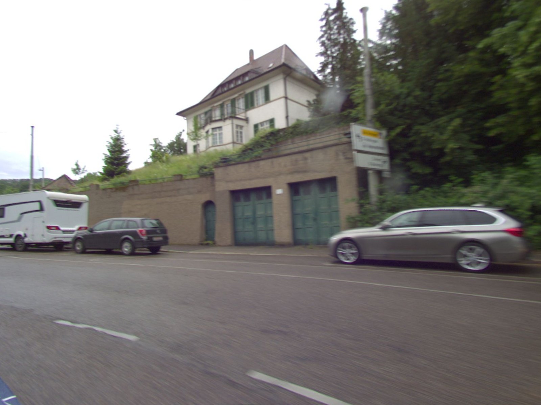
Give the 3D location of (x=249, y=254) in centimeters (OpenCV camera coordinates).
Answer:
(-78, 184, 1212)

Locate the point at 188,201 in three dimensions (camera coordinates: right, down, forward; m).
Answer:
(-4.42, -0.07, 17.95)

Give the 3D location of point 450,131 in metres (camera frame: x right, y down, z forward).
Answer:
(6.50, -2.51, 12.65)

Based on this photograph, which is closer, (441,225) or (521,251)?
(521,251)

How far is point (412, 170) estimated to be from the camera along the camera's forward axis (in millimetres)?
13756

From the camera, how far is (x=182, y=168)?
23504 mm

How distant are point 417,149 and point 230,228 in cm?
901

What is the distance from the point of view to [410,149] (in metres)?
13.9

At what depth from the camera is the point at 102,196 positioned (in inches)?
782

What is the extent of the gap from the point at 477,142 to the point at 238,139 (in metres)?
20.8

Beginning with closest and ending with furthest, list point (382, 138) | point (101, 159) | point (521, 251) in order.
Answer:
1. point (521, 251)
2. point (382, 138)
3. point (101, 159)

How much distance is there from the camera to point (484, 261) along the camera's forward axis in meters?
7.51

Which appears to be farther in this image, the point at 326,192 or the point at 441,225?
the point at 326,192

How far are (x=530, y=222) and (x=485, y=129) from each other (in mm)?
8529

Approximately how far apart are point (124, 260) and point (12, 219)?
720 cm

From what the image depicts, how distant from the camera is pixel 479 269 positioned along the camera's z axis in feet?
24.4

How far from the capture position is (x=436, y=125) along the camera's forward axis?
13.4m

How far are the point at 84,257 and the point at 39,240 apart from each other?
4.07 meters

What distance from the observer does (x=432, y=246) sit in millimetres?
7931

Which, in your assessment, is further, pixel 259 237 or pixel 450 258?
pixel 259 237

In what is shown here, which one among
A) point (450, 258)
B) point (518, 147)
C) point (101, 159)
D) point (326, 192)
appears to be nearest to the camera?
point (450, 258)

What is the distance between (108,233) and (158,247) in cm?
204

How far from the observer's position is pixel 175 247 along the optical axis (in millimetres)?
15643
